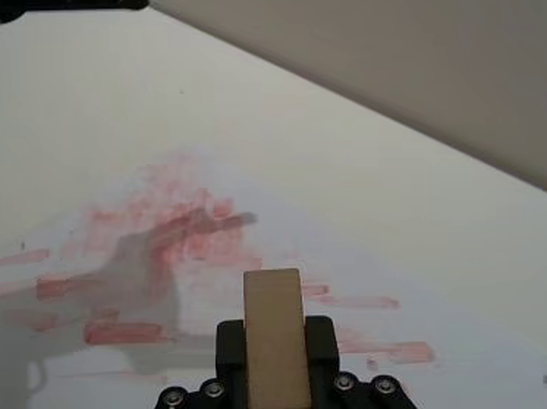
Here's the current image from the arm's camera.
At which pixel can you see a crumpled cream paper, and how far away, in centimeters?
This photo doesn't show any crumpled cream paper.

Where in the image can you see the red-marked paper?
(160, 261)

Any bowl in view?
no

